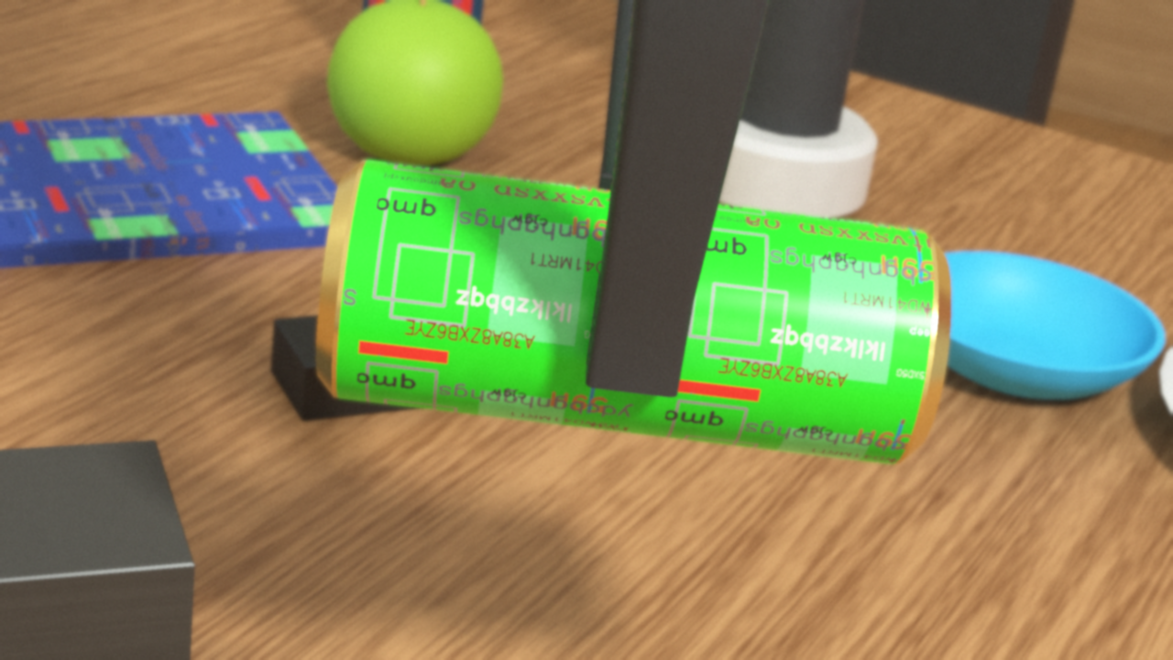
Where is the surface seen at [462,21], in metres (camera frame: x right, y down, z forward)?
(-0.054, -0.134, 0.865)

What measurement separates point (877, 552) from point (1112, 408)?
16.2 centimetres

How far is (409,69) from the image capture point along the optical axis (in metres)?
0.845

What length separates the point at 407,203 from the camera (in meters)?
0.423

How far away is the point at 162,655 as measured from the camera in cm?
49.4

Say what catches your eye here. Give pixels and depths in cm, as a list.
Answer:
- can (523, 298): 41.8 cm

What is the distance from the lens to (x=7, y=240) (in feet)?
2.457

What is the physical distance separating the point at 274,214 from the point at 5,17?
27.7 centimetres

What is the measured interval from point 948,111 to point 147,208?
45.2 centimetres

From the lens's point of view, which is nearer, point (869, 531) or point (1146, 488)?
point (869, 531)

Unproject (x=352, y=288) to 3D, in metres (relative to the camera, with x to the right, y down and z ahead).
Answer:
(-0.049, -0.009, 0.416)

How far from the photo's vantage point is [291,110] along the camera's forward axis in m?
0.931

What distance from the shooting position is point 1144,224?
93.9cm

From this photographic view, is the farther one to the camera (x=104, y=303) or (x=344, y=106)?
(x=344, y=106)

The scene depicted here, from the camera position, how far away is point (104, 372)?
687mm

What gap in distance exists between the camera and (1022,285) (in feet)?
2.669

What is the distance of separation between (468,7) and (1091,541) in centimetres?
42.6

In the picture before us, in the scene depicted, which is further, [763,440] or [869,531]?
[869,531]
